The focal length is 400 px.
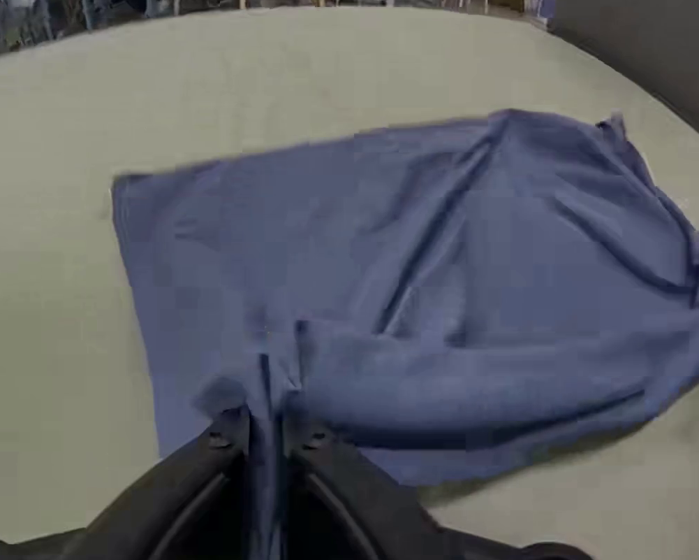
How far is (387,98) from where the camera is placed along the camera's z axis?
522 mm

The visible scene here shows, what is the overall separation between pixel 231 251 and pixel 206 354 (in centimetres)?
6.5

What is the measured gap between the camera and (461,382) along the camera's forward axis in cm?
17.4

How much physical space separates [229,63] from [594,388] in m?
0.660

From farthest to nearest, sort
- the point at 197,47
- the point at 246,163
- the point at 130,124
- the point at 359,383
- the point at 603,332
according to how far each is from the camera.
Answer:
the point at 197,47 → the point at 130,124 → the point at 246,163 → the point at 603,332 → the point at 359,383

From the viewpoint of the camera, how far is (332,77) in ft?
1.821

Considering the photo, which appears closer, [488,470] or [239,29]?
[488,470]

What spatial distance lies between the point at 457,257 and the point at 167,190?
23.1cm

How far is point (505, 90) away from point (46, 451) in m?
0.762

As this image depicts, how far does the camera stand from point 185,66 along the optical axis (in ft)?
1.850

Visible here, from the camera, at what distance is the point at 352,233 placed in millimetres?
276

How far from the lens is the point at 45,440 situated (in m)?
0.184

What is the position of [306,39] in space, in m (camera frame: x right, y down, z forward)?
(-0.067, -0.476, 0.692)

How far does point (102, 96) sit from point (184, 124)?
0.202 metres

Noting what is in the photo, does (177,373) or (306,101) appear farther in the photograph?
(306,101)

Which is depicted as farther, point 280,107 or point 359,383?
point 280,107

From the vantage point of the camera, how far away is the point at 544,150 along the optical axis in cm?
43.8

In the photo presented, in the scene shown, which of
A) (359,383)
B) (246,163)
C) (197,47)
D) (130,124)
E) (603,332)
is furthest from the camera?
(197,47)

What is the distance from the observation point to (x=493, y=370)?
18.3cm

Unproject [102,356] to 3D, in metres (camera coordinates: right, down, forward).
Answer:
(-0.163, 0.055, 0.229)

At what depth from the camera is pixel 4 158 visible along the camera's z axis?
36.0 cm

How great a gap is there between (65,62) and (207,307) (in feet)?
2.568

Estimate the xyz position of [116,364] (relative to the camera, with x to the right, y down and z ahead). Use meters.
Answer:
(-0.151, 0.060, 0.228)
